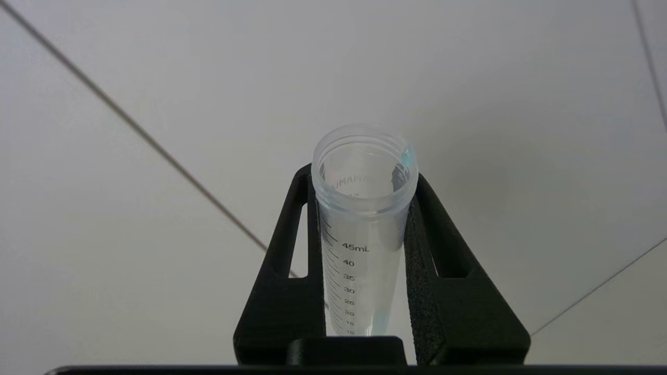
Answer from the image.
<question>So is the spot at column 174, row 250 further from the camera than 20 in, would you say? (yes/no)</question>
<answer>No</answer>
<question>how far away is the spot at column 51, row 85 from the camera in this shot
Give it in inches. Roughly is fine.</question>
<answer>10</answer>
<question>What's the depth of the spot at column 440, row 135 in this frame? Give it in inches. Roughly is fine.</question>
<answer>12</answer>
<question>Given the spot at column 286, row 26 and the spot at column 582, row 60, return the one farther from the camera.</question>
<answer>spot at column 582, row 60</answer>
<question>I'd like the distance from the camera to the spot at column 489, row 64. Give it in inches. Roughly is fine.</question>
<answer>12</answer>
